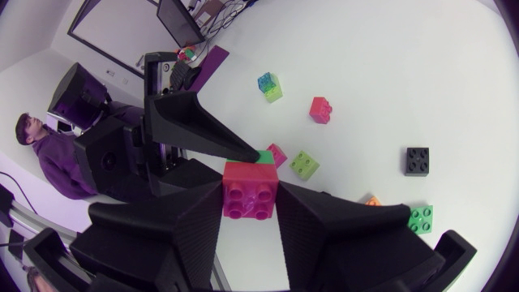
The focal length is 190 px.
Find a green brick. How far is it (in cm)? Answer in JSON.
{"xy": [303, 165], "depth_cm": 25.4}
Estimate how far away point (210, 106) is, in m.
0.574
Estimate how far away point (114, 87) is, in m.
1.929
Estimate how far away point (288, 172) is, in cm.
29.0
